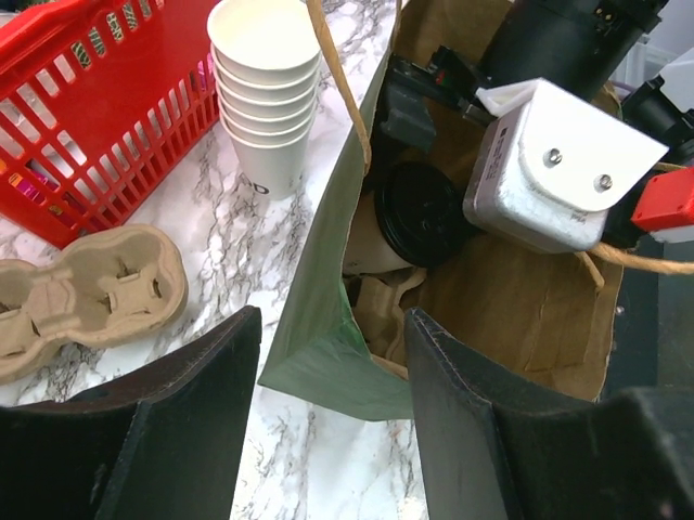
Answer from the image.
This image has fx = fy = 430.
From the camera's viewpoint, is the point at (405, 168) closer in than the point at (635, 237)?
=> No.
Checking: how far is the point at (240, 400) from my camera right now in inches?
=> Somewhere near 4.7 inches.
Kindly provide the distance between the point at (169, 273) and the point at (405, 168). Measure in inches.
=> They're about 8.9 inches apart.
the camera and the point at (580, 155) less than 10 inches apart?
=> Yes.
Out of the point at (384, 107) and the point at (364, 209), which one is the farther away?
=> The farther one is the point at (364, 209).
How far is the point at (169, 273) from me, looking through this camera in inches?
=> 14.9 inches from the camera.
